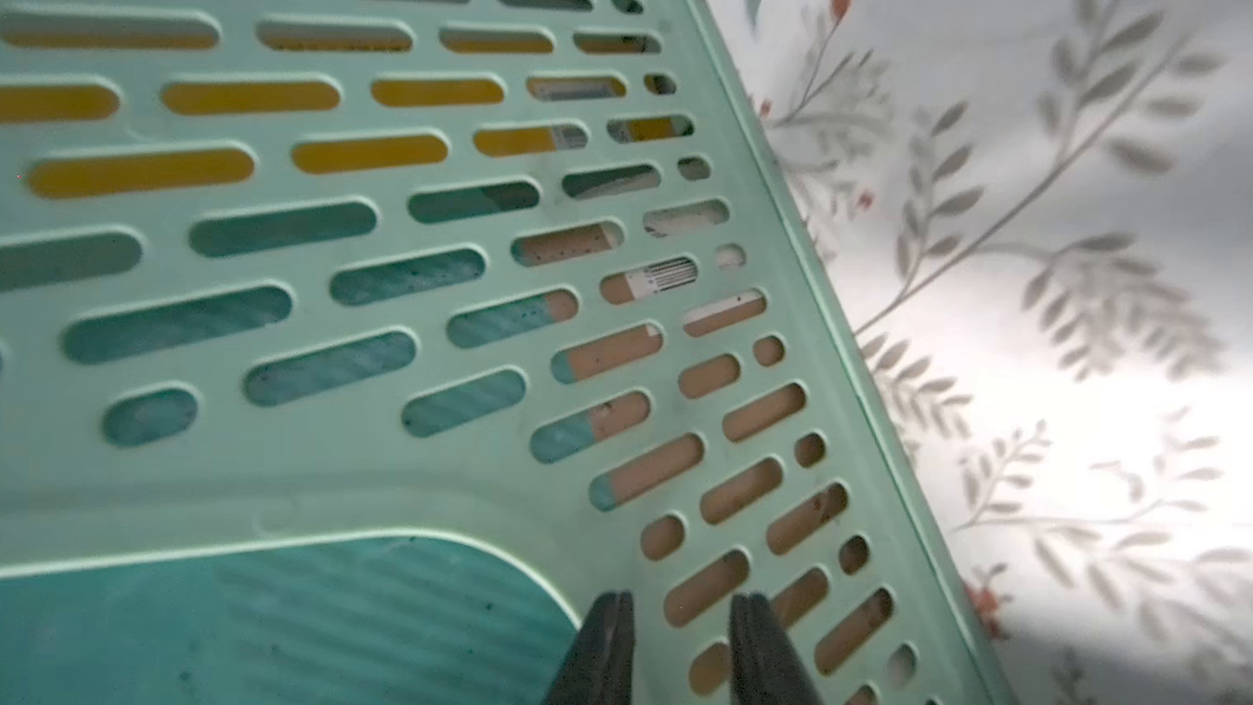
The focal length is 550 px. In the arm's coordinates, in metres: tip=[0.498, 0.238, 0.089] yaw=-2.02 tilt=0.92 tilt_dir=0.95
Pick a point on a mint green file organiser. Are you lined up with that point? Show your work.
Mint green file organiser: pixel (265, 412)
Where the gripper would land if lowered straight down: (923, 465)
Offset right in the picture: about -0.045 m
Offset up in the picture: about 0.035 m
Picture right, in the arm's axes = (cos(yaw), sin(yaw)) = (cos(-2.02), sin(-2.02)) = (-0.434, -0.901)
Picture up, in the arm's axes = (-sin(yaw), cos(yaw)) = (0.901, -0.434)
Move = offset right * picture right + offset up * picture up = -0.045 * (-0.434, -0.901) + 0.035 * (0.901, -0.434) = (0.051, 0.025) m
New position = tip + move = (0.498, 0.238) + (0.051, 0.025) = (0.549, 0.263) m
Length of the move = sqrt(0.051^2 + 0.025^2) = 0.057 m
Lined up (within 0.02 m)? 0.057 >= 0.02, so no
